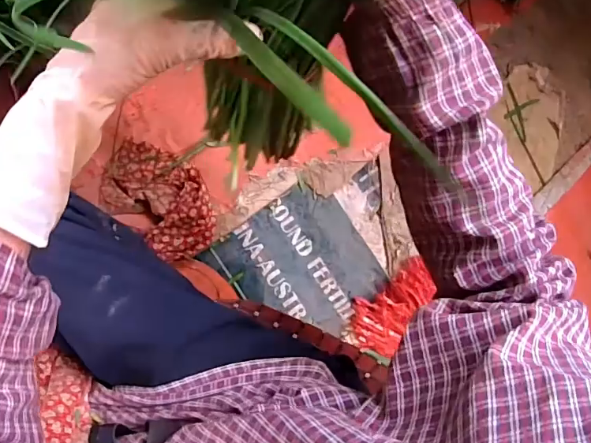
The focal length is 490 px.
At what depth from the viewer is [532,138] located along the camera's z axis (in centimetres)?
80.4

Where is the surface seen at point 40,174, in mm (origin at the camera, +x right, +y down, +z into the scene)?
(-125, -23, 216)

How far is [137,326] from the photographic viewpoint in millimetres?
406

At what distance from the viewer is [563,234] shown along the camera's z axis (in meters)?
0.799

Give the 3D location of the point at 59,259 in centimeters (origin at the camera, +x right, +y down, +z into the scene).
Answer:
(-21.4, 3.6, 40.7)

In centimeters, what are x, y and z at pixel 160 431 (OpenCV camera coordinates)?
(-10.3, 17.2, 35.7)

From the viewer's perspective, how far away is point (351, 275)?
769 mm

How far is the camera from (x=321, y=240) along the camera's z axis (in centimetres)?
77.0

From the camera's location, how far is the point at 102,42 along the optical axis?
0.226 meters

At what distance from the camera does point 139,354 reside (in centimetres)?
39.8

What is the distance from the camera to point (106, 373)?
40.2 centimetres

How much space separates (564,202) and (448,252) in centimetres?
60.8

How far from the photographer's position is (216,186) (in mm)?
735

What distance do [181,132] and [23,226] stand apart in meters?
0.565

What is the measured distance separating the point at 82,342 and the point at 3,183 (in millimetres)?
226
